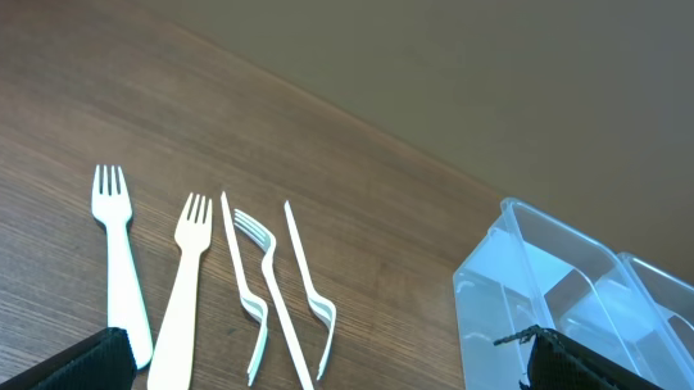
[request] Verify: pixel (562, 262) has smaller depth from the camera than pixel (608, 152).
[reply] Yes
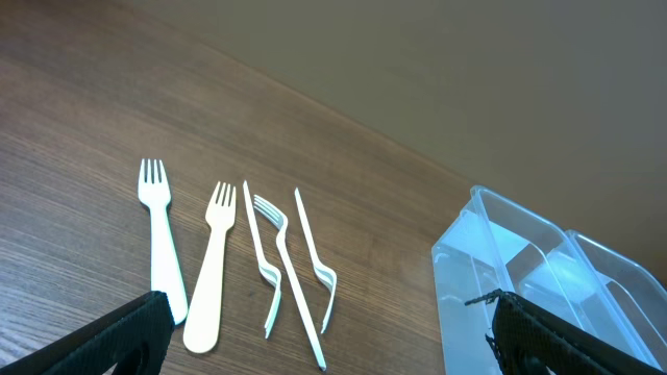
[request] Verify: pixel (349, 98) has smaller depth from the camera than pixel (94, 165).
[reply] No
